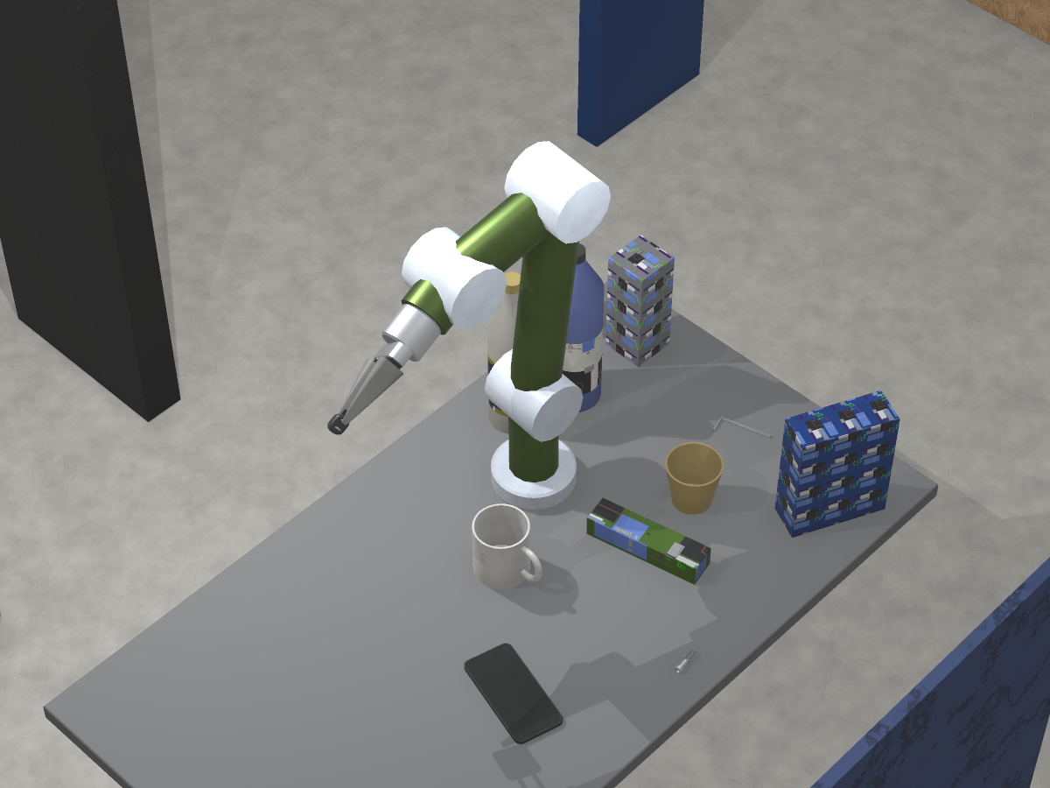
- How far is the charger at pixel (337, 425) from where the picture was taken, in meters? Format: JSON
- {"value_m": 3.24}
- Verify: the surface at (847, 407) has smaller depth from the camera than the surface at (140, 496). Format: JSON
- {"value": true}
- The cup at pixel (693, 476) is how far from the camera, in meters? Format: JSON
- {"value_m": 3.65}
